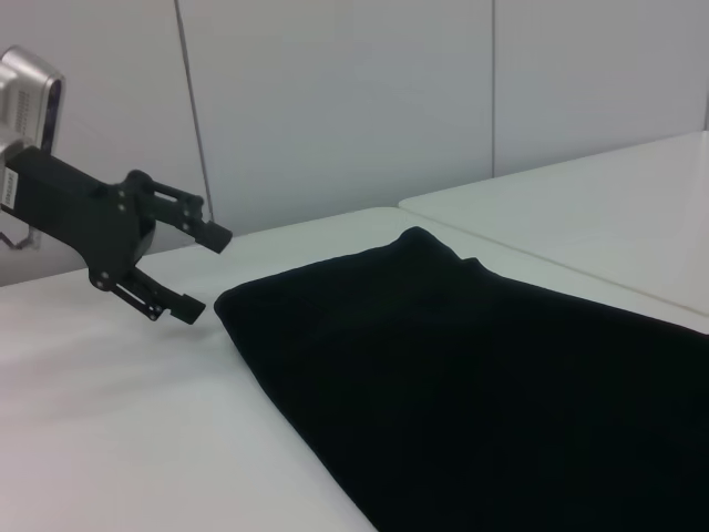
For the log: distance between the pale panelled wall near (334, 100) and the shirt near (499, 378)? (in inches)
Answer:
20in
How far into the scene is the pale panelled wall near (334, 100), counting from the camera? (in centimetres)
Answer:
82cm
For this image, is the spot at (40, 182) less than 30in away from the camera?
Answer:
Yes
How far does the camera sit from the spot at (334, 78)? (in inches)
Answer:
32in
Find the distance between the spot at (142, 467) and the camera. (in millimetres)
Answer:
358mm
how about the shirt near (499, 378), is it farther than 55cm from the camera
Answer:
No
